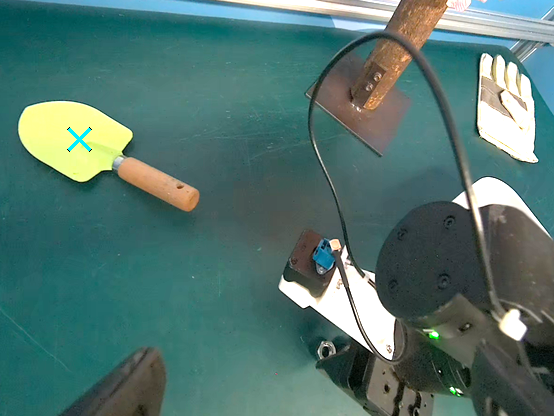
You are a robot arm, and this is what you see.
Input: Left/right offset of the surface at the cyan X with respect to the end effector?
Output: left by 23.5 centimetres
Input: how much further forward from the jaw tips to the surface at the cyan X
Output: 22.8 centimetres
